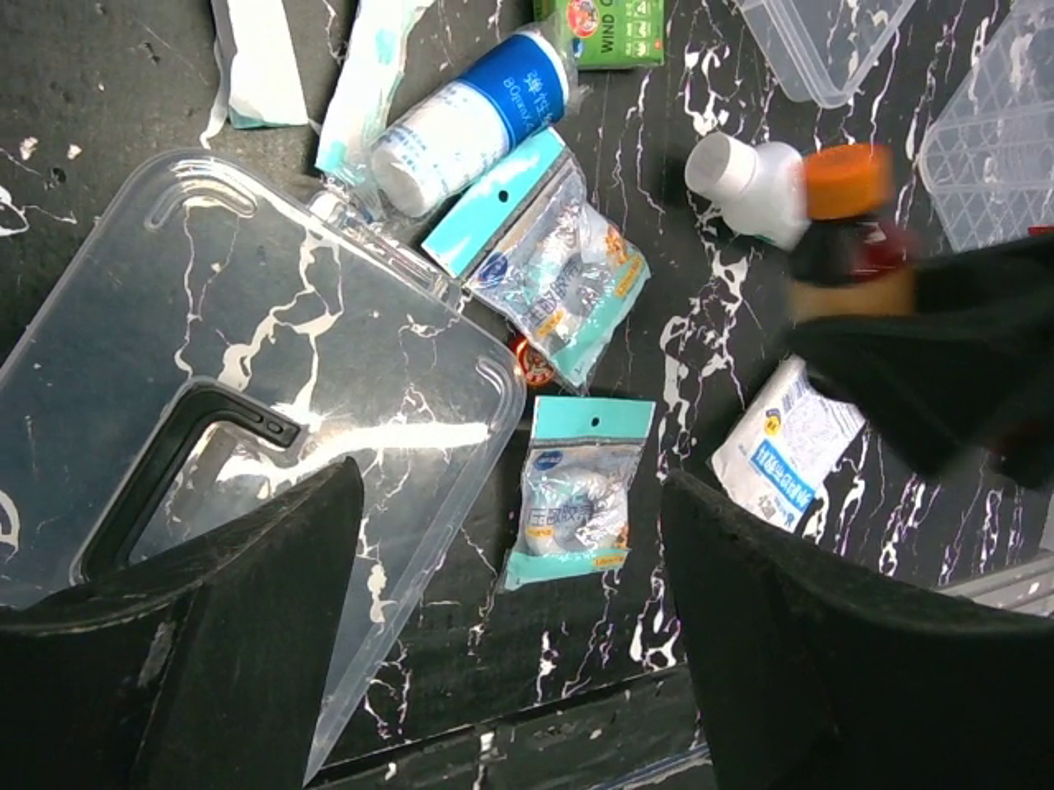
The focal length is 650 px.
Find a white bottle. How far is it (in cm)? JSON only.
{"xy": [755, 181], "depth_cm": 30.0}
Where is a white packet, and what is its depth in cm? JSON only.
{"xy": [257, 58], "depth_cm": 21.0}
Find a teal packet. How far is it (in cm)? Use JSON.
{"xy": [587, 440], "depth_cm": 31.1}
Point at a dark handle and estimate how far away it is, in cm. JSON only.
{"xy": [206, 404], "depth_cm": 21.6}
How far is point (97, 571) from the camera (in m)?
0.211
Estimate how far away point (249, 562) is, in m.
0.090
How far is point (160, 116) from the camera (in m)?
0.212
